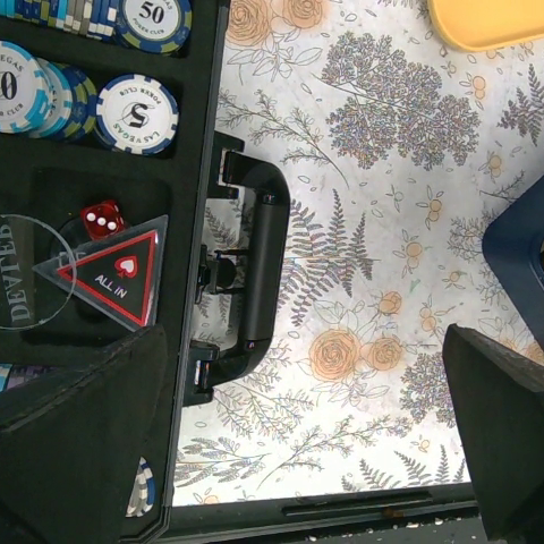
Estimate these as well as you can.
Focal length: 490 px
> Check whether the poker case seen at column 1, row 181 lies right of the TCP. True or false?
False
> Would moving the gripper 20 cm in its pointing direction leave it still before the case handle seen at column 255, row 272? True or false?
False
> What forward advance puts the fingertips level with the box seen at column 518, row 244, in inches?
6.1
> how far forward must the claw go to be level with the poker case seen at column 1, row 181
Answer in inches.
4.1
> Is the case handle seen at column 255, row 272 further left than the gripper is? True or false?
True
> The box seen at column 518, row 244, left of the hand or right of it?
right
